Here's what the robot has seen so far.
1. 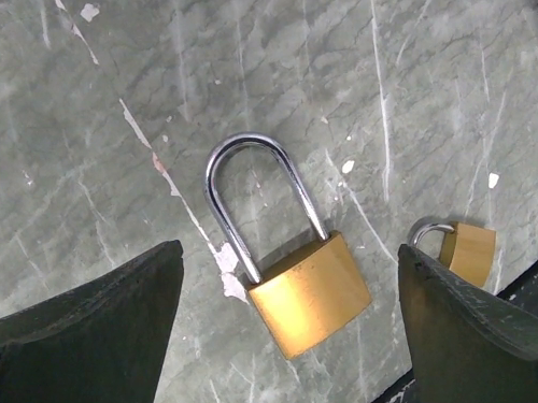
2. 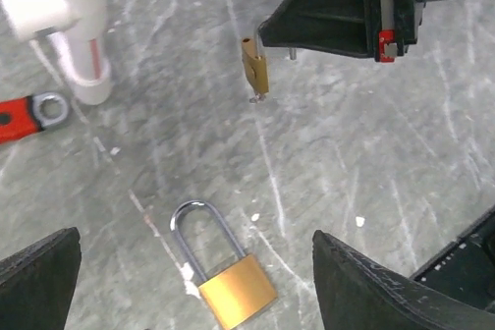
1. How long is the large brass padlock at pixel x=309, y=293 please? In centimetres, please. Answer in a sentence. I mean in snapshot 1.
Measured along its longest side, the large brass padlock at pixel x=309, y=293 is about 11.3 centimetres.
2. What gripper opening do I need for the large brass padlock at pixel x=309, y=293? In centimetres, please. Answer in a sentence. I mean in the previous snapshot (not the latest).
Width-wise, the large brass padlock at pixel x=309, y=293 comes in at 4.6 centimetres.
